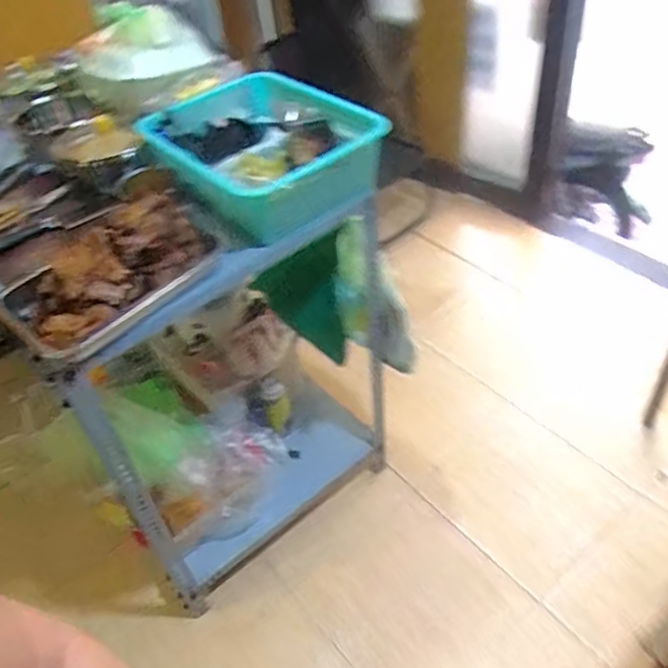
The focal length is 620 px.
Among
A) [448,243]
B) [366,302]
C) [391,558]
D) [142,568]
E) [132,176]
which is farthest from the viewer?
[448,243]

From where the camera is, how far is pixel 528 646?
1315 millimetres

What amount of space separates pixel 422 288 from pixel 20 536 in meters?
1.404

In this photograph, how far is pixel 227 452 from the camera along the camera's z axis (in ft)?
4.796

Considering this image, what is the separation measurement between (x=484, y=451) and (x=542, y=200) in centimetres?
130.7

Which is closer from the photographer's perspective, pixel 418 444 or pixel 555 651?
pixel 555 651

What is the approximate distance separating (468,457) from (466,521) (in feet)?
0.627

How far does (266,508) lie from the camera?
1470mm

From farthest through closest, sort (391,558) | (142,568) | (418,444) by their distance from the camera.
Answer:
(418,444) > (391,558) > (142,568)

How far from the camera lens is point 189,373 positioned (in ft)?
5.236

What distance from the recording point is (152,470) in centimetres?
109.0

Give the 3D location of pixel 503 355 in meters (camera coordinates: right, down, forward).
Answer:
(0.575, 0.072, 2.111)

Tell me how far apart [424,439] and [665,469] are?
2.111ft

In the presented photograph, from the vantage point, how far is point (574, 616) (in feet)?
4.349

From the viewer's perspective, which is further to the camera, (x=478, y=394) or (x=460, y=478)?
(x=478, y=394)

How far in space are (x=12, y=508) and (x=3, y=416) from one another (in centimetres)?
16.6

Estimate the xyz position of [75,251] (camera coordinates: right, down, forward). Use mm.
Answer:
(-375, -120, 904)

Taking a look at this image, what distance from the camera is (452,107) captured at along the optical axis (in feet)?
8.046

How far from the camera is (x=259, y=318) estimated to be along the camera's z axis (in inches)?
60.07

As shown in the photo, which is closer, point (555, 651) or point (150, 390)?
point (555, 651)

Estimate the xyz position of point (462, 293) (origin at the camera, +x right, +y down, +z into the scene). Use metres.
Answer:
(0.439, -0.136, 2.121)

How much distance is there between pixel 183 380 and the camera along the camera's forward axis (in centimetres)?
160.2

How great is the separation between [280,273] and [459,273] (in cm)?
90.4
